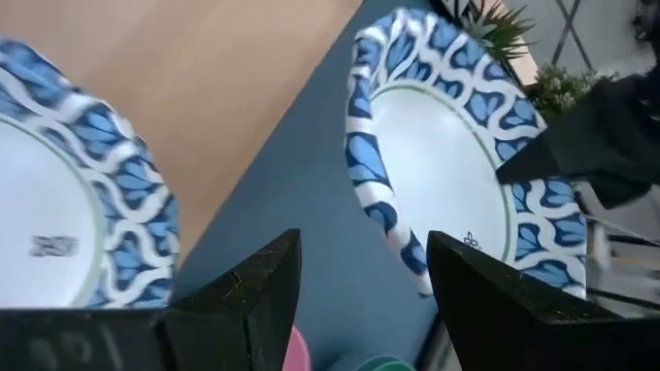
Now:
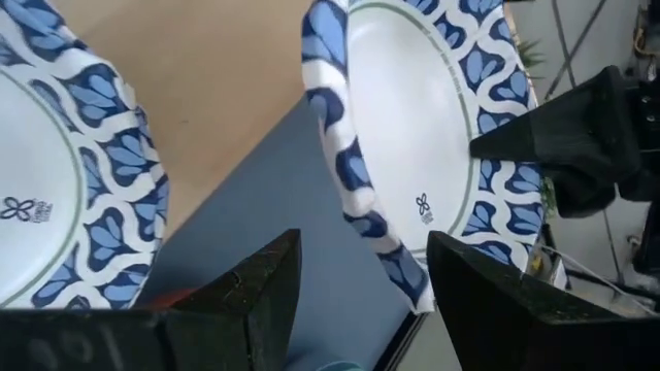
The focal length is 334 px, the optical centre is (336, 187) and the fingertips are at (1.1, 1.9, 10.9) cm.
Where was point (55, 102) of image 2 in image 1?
[64, 145]
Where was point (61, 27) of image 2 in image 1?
[59, 78]
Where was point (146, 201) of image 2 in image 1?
[157, 220]
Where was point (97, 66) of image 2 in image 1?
[94, 105]
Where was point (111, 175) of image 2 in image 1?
[123, 202]
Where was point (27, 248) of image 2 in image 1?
[62, 280]
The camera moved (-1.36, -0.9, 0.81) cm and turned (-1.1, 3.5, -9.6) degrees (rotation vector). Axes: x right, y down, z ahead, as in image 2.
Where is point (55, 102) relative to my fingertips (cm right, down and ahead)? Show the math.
Same point in image 1: (64, 145)
Lens distortion: small
With the camera's turn undone = (64, 145) rotated by (1.1, -3.5, 9.6) degrees = (39, 87)
Shift in x = 39 - 55 = -16 px
Pixels from centre = 39 - 336 = -297 px
Depth = (focal length * move right - pixels from centre * move ahead) / shift = (334 * (-1.36) - (-297) * 0.81) / (-16) = (-454.24 - (-240.57)) / (-16) = -213.67 / (-16) = 13.4 cm
Right of the camera ~ -11.5 cm
Down from the camera ~ -3.4 cm
Offset = (right, down, depth) - fingertips = (-11.5, -3.4, 13.4) - (1.1, 1.9, 10.9) = (-12.6, -5.3, 2.5) cm
Between the fingers? no
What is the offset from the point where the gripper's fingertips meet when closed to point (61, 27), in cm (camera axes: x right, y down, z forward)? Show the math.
Same point in image 1: (59, 78)
Lens distortion: small
With the camera's turn undone = (59, 78) rotated by (1.1, -3.5, 9.6) degrees = (45, 15)
Shift in x = 45 - 61 = -16 px
Pixels from centre = 45 - 336 = -291 px
Depth = (focal length * move right - pixels from centre * move ahead) / shift = (334 * (-1.36) - (-291) * 0.81) / (-16) = (-454.24 - (-235.71)) / (-16) = -218.53 / (-16) = 13.7 cm
Right of the camera = (x - centre x) * depth / focal length = (61 - 336) * 13.7 / 334 = -11.3 cm
Down from the camera = (y - centre y) * depth / focal length = (27 - 187) * 13.7 / 334 = -6.6 cm
Offset = (right, down, depth) - fingertips = (-11.3, -6.6, 13.7) - (1.1, 1.9, 10.9) = (-12.4, -8.5, 2.8) cm
Between the fingers? no
